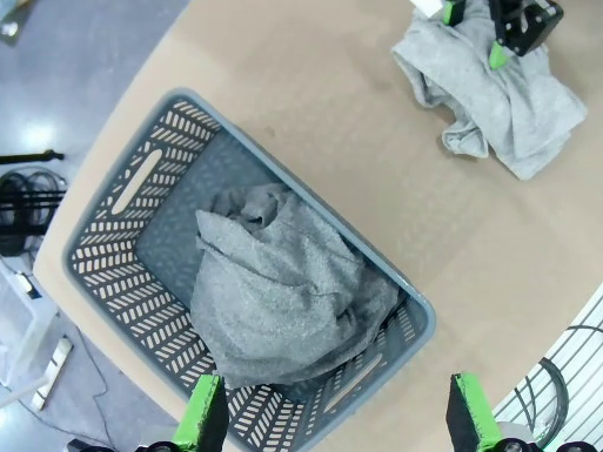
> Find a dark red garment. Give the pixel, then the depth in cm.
I can't see the dark red garment here.
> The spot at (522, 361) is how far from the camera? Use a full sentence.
The range from the camera to the spot at (522, 361) is 42.7 centimetres.
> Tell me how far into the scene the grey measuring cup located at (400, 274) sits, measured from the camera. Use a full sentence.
I can't see the grey measuring cup here.
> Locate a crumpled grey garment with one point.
(504, 96)
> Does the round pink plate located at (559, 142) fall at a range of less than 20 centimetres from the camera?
This image doesn't seem to have a round pink plate in it.
